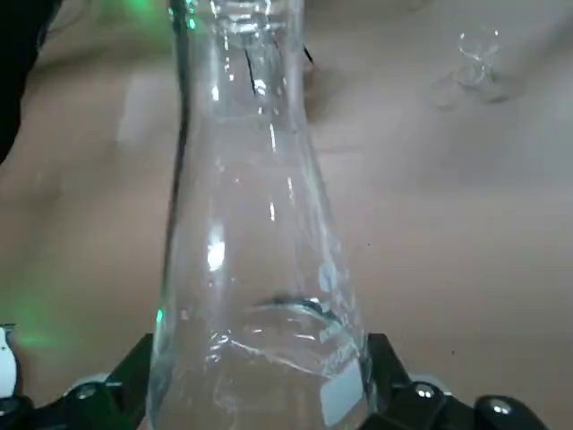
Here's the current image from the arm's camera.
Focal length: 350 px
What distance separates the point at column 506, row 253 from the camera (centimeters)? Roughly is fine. Roughly 40 centimeters.
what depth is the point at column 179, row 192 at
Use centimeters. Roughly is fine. Roughly 54 centimeters.
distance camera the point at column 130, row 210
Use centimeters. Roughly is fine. Around 60 centimeters.
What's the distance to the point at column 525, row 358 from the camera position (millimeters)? 361 millimeters from the camera.
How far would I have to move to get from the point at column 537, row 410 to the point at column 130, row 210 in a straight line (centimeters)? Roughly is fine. About 62 centimeters.
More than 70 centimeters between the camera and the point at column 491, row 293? No.
